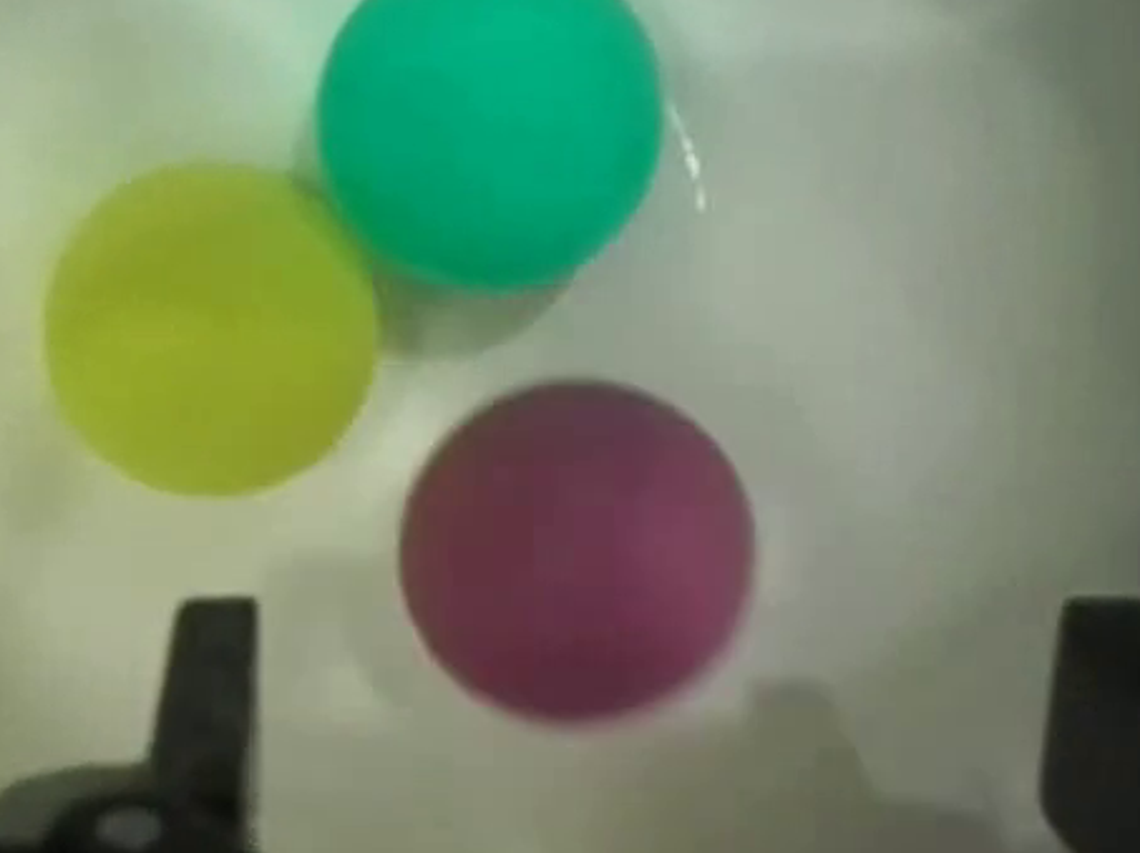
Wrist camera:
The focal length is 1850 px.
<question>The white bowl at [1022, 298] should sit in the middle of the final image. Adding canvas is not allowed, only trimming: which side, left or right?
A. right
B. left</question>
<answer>B</answer>
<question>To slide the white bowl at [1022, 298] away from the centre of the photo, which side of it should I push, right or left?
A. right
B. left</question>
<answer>B</answer>
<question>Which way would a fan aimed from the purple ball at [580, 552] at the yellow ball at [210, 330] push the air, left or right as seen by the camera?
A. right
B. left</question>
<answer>B</answer>
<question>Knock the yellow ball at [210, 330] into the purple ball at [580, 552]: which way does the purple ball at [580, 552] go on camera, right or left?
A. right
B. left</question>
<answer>A</answer>
